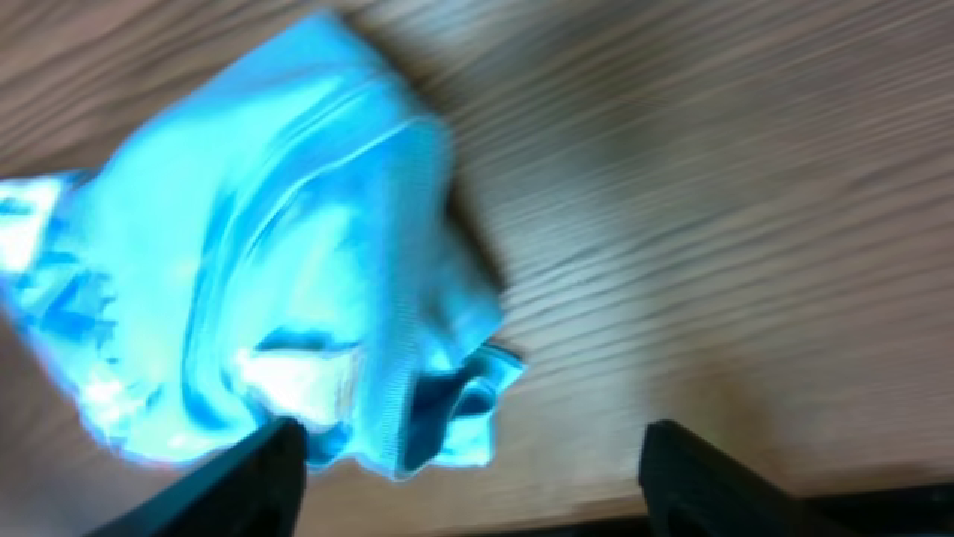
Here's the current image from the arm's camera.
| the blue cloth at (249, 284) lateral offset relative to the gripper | 8 centimetres to the left |
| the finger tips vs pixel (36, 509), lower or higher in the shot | higher |
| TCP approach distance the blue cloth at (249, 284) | 8 centimetres |
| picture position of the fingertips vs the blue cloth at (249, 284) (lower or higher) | lower |
